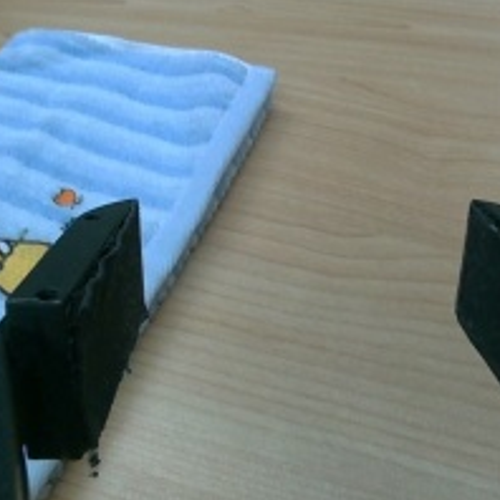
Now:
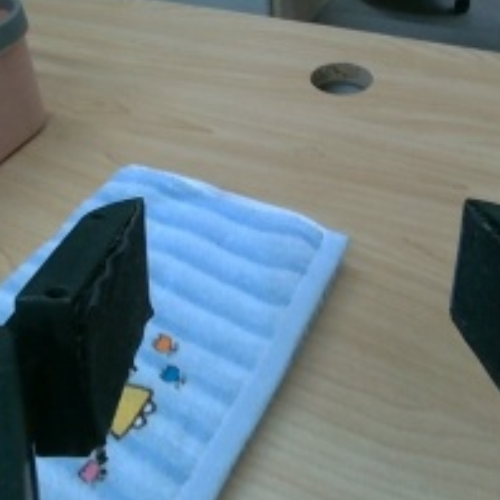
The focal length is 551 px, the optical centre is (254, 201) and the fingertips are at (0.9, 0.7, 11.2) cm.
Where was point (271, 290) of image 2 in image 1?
[190, 132]
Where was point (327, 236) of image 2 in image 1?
[251, 70]
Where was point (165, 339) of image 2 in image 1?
[68, 193]
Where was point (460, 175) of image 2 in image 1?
[402, 16]
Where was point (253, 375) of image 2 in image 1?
[171, 214]
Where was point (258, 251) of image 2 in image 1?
[174, 96]
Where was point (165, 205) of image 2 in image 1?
[67, 65]
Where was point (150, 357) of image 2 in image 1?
[49, 211]
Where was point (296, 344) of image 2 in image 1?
[219, 178]
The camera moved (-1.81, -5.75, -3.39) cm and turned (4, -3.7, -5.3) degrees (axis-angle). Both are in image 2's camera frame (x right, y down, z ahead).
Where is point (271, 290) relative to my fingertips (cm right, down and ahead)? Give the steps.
In image 1: (190, 132)
Lens distortion: small
Without the rotation = (190, 132) rotated by (-4, 3.7, 5.3) degrees = (231, 167)
Disparity in y = 167 - 290 = -123 px
Pixels from centre = 167 - 201 = -34 px
Depth = (focal length * move down - pixels from centre * move ahead) / disparity = (551 * (-5.75) - (-34) * (-3.39)) / (-123) = (-3168.25 - 115.26) / (-123) = -3283.51 / (-123) = 26.7 cm
Right of the camera = (x - centre x) * depth / focal length = (271 - 254) * 26.7 / 551 = 0.8 cm
Down from the camera = (y - centre y) * depth / focal length = (290 - 201) * 26.7 / 551 = 4.3 cm
Offset = (right, down, depth) - fingertips = (0.8, 4.3, 26.7) - (0.9, 0.7, 11.2) = (-0.1, 3.6, 15.5) cm
Between the fingers? no
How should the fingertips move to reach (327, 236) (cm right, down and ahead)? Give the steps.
In image 1: (251, 70)
Lens distortion: small
Without the rotation = (251, 70) rotated by (-4, 3.7, 5.3) degrees = (297, 112)
Disparity in y = 112 - 236 = -124 px
Pixels from centre = 112 - 201 = -89 px
Depth = (focal length * move down - pixels from centre * move ahead) / disparity = (551 * (-5.75) - (-89) * (-3.39)) / (-124) = (-3168.25 - 301.71) / (-124) = -3469.96 / (-124) = 28.0 cm
Right of the camera = (x - centre x) * depth / focal length = (327 - 254) * 28.0 / 551 = 3.7 cm
Down from the camera = (y - centre y) * depth / focal length = (236 - 201) * 28.0 / 551 = 1.8 cm
Offset = (right, down, depth) - fingertips = (3.7, 1.8, 28.0) - (0.9, 0.7, 11.2) = (2.8, 1.1, 16.8) cm
Between the fingers? no
